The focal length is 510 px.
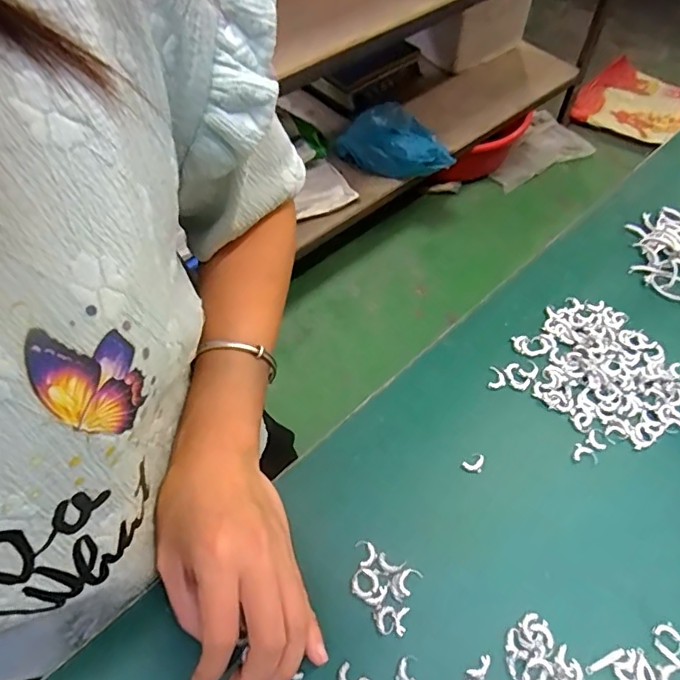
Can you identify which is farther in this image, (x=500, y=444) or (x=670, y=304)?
(x=670, y=304)

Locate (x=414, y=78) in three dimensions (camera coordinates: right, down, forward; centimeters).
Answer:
(21.1, -74.7, 146.0)

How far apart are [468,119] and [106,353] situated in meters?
1.379

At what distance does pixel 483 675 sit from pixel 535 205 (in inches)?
58.69

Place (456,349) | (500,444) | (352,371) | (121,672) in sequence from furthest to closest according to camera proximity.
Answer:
(352,371), (456,349), (500,444), (121,672)

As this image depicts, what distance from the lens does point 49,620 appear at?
0.276 meters

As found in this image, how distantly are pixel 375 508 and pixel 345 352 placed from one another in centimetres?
88.0

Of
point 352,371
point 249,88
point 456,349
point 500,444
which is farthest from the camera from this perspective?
point 352,371

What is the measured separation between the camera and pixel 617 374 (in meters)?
0.361

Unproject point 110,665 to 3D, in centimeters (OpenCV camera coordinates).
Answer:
(-12.0, 17.0, 26.8)

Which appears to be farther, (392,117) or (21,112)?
(392,117)

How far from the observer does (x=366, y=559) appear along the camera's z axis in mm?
296

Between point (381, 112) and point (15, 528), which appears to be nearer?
point (15, 528)

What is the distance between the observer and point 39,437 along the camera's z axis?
0.179 meters

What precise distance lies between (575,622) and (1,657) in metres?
0.322

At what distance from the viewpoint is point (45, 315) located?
0.173 metres

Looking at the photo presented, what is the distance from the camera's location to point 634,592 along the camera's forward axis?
0.945 feet

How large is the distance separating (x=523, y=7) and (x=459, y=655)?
1.667 metres

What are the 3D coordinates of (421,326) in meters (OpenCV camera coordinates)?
(0.196, -0.032, 1.226)

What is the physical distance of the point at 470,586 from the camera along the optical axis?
29.1cm

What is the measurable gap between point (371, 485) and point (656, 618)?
0.171 m

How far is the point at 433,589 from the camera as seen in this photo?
289 millimetres

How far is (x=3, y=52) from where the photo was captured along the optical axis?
160 mm
